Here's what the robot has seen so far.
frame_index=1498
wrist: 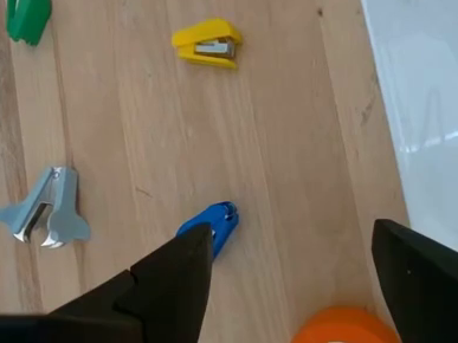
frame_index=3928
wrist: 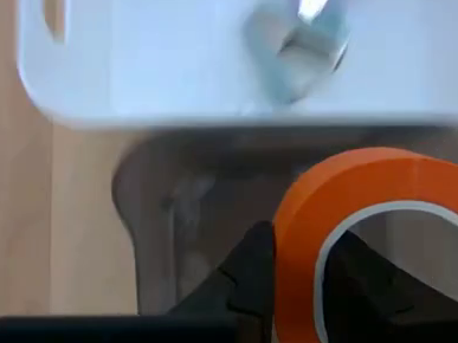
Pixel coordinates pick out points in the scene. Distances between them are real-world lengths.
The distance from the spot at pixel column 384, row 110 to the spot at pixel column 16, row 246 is 8 inches.
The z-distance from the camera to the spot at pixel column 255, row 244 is 3 inches.
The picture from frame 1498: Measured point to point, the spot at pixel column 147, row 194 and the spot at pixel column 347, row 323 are 6 inches apart.
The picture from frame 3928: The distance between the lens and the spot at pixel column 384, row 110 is 8 inches.
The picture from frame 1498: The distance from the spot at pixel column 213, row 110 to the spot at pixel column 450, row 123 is 5 inches.
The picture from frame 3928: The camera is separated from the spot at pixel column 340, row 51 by 8 inches.
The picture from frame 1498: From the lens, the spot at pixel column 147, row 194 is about 10 inches away.
